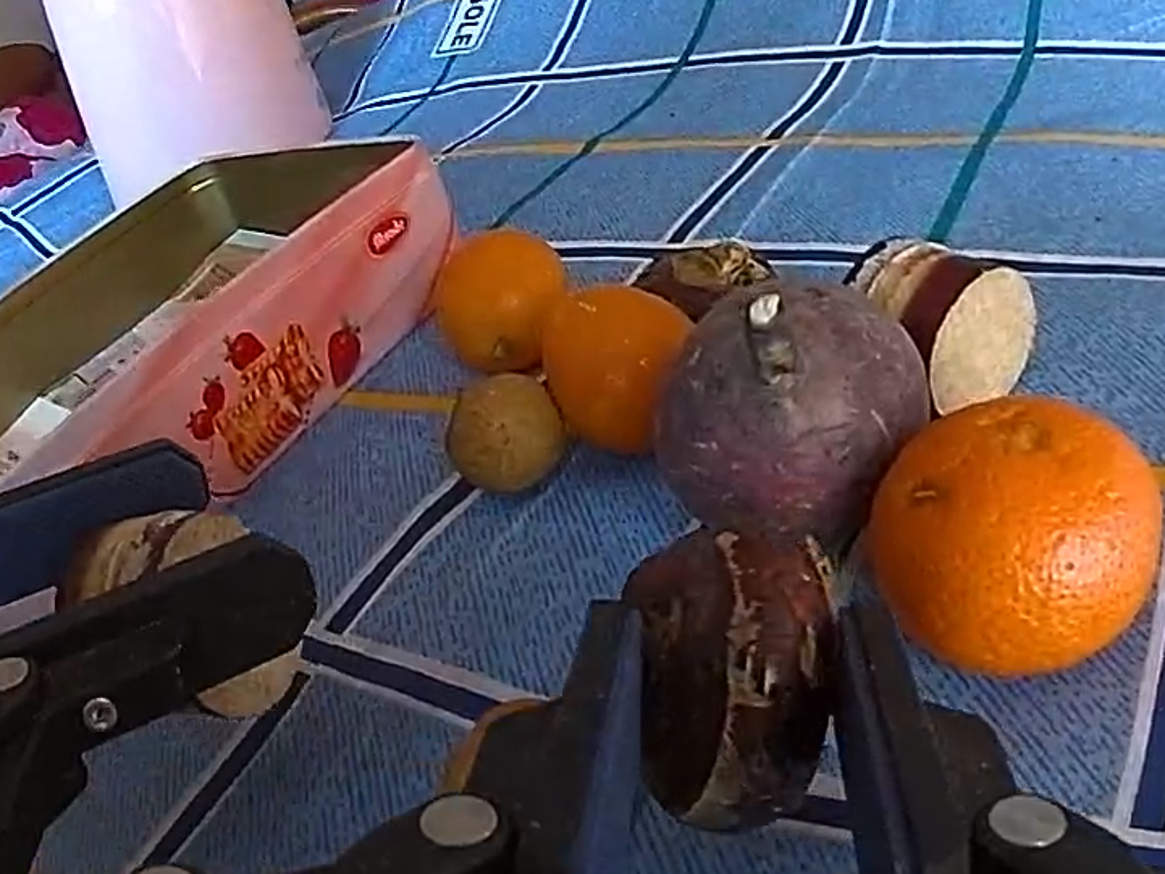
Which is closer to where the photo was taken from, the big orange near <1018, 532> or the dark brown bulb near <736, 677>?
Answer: dark brown bulb
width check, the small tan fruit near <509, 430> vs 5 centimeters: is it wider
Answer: No
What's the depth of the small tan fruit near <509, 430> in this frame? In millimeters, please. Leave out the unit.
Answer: 206
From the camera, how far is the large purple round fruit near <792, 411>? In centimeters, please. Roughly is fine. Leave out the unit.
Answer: 16
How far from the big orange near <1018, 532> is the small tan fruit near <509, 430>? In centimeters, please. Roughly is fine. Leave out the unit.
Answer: 11
